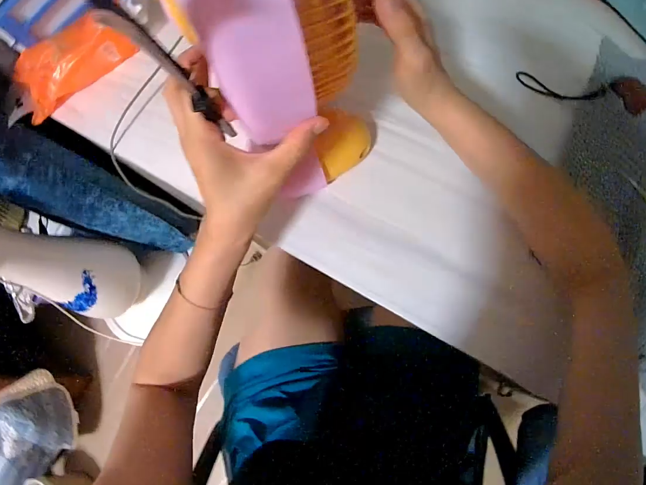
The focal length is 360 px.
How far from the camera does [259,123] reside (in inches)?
8.45

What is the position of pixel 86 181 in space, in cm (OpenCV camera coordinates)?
(-53.5, -13.9, 68.4)

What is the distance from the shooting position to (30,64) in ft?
1.362

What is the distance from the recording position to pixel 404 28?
0.637ft

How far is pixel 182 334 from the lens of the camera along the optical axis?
0.997 ft

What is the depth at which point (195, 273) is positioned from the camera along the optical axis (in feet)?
0.922

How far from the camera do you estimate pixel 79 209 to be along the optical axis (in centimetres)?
71.7

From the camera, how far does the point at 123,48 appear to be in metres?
0.452

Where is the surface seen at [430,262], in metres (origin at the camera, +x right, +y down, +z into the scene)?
(0.098, 0.018, 0.318)

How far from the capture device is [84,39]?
427mm

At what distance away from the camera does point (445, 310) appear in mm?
310

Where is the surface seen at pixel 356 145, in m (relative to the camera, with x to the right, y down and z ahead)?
(0.035, -0.097, 0.355)
